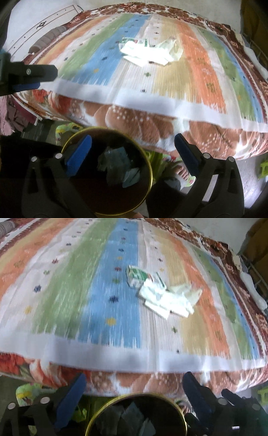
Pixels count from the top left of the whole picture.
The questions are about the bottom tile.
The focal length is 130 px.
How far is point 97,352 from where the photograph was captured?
0.738ft

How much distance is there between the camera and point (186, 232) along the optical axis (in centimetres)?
81.0

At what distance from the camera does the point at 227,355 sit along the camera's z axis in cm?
34.3

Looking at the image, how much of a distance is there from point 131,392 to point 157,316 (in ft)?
0.58

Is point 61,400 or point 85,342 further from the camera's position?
point 85,342

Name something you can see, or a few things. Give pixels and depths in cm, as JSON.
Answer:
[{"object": "round bin", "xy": [136, 433], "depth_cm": 32.5}, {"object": "bed", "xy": [92, 286], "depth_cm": 29.6}]

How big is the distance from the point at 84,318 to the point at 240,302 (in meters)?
0.81

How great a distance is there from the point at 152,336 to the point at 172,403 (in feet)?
0.56

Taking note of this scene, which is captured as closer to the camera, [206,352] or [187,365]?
[187,365]

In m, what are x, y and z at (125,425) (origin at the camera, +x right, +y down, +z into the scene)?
(-0.027, 0.301, 0.327)

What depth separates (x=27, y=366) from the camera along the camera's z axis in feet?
0.58

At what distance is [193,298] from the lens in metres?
0.31

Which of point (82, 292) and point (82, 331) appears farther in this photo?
point (82, 292)

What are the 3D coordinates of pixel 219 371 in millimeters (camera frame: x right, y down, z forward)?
(236, 116, 296)

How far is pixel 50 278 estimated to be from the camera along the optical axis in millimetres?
268

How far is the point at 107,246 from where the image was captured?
1.320 feet

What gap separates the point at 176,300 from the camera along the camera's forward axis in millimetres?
311

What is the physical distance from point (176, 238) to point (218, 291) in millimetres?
482
